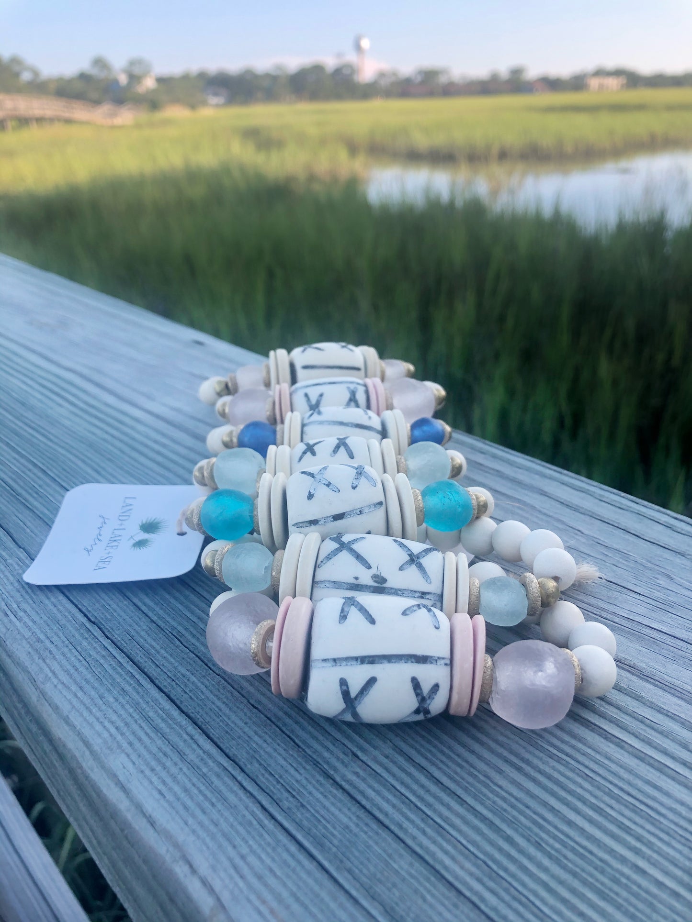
**Question:** the pink frosted glass bead at x=531, y=684 how wide
Answer in m.
**Answer:** Probably around 0.014 m.

**Question:** open gripper how much for the white wooden bead at x=377, y=660? Answer in m.
**Answer:** I'd say 0.023 m.

**Question:** How far should the jaws open to grab the blue glass bead at x=447, y=505? Answer in m.
**Answer:** Around 0.011 m, I'd say.

**Question:** Please, the length of the pink disc bead at x=460, y=665? Answer in m.
**Answer:** My estimate is 0.018 m.

**Question:** Please identify which of the blue glass bead at x=447, y=505 and the paper hang tag is nearest the camera.
**Answer:** The blue glass bead is in front.

**Question:** Report the depth value at the pink disc bead at x=460, y=665. Answer in m.
**Answer:** The depth is 0.156 m.

